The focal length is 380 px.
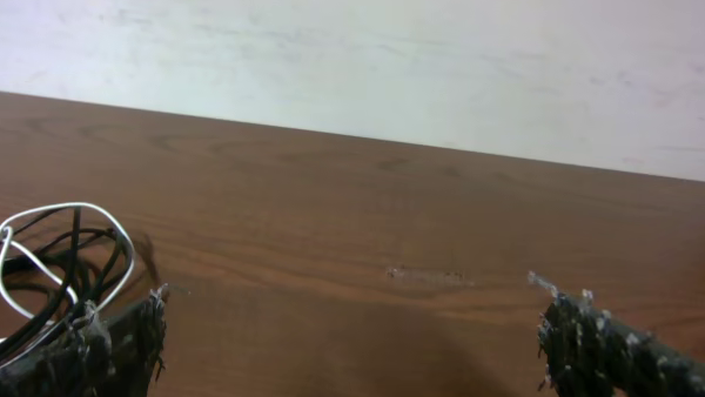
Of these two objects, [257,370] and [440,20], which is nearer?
[257,370]

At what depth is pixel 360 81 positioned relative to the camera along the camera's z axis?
1.895 ft

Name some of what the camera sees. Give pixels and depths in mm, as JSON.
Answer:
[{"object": "coil", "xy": [42, 269], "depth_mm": 311}]

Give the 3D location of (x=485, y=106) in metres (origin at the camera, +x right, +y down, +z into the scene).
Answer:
(0.200, -0.139, 0.575)

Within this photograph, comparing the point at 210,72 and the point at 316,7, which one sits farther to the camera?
the point at 210,72

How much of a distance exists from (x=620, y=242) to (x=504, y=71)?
272mm

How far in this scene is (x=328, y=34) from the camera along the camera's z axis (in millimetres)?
548

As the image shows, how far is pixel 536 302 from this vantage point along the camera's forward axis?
0.344m

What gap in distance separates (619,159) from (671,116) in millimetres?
83

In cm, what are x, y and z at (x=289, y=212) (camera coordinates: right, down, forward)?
(-7.1, 1.5, 42.6)

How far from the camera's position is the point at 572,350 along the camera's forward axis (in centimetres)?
8.3

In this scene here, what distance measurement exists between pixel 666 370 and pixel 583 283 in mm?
361

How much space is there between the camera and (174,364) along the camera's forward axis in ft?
0.851

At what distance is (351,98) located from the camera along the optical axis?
23.30 inches

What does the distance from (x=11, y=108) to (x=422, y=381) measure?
73.1 centimetres

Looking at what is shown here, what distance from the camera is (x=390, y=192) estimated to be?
486 mm

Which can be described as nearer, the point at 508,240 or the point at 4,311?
the point at 4,311

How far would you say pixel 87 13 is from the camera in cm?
57.0
